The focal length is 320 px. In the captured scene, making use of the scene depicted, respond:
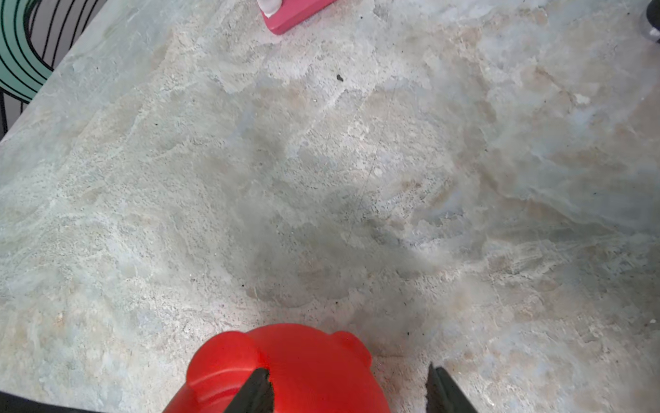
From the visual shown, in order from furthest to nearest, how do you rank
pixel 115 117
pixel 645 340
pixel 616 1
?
pixel 115 117, pixel 616 1, pixel 645 340

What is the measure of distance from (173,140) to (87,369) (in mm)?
178

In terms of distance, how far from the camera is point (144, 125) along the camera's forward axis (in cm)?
28.5

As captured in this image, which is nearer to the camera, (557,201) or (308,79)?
(557,201)

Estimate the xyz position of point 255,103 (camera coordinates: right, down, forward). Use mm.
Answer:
(-57, -74, 250)

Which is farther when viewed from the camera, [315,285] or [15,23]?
[15,23]

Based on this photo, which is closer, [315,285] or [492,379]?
[492,379]

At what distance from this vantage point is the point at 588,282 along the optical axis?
0.164 m

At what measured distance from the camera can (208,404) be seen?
11.8 centimetres

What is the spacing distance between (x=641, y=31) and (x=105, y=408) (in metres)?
0.414

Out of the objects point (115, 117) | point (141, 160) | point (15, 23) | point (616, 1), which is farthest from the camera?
point (15, 23)

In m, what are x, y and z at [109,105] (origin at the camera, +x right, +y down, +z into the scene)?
(-0.203, -0.087, 0.304)

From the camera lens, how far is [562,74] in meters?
0.184

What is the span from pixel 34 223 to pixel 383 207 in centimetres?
32.2

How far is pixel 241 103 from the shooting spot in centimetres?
25.4

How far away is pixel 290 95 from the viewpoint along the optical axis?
0.241 meters

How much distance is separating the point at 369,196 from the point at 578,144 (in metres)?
0.120

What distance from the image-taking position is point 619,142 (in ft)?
0.556

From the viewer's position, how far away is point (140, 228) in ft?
0.869

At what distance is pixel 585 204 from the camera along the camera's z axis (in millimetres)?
170

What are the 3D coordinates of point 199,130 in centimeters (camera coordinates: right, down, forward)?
(-10.4, -5.7, 26.3)

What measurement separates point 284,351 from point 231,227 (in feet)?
0.433

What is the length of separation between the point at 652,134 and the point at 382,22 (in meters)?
0.170
